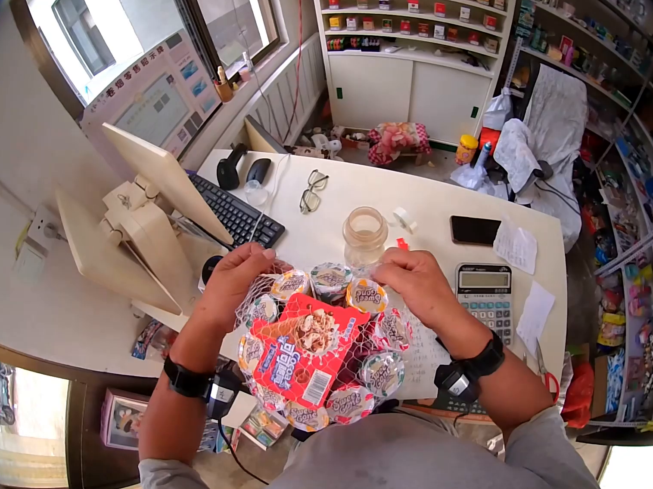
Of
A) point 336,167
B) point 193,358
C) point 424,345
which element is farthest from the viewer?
point 336,167

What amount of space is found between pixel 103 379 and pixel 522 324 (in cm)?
137.1

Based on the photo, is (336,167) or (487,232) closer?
(487,232)

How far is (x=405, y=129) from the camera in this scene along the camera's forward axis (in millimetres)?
1764

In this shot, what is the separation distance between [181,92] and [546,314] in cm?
142.6

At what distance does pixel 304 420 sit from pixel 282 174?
66.1cm

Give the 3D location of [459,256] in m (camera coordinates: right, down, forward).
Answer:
(0.310, 0.028, 0.569)

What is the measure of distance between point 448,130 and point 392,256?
6.701ft

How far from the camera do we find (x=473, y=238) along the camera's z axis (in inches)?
23.24

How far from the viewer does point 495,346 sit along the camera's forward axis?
0.257 meters

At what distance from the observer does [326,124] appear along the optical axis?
7.338 ft

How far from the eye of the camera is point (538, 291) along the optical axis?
1.662ft

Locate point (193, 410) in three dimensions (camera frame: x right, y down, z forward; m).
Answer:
(-0.174, 0.216, 0.265)

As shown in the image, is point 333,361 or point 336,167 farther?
point 336,167

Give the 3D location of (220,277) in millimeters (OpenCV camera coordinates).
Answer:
(-130, 40, 307)

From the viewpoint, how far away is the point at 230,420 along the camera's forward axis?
1211mm

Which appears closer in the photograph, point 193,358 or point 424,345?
point 193,358

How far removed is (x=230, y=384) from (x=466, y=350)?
28.9 centimetres

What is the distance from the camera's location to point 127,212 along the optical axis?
0.398 metres

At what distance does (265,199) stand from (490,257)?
60.6 centimetres

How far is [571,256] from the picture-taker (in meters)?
1.386

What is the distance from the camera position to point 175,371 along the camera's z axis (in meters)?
0.263

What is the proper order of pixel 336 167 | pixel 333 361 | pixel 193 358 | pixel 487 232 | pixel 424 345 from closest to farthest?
pixel 333 361, pixel 193 358, pixel 424 345, pixel 487 232, pixel 336 167
